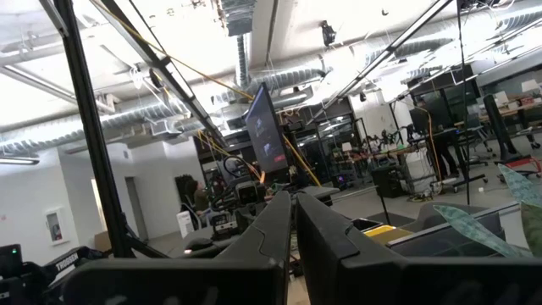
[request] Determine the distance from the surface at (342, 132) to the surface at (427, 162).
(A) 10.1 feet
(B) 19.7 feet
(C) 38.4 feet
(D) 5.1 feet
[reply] (D)
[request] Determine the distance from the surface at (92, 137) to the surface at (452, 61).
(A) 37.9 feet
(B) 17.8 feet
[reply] (B)
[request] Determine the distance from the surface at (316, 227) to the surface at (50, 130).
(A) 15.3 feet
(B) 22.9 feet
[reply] (A)
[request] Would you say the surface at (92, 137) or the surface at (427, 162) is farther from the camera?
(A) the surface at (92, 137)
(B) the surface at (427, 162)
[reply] (B)
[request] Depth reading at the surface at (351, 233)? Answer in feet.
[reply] 0.2 feet.
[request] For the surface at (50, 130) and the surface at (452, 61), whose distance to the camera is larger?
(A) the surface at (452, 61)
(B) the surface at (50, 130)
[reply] (A)
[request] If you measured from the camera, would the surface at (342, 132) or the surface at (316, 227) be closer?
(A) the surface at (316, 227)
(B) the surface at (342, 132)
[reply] (A)
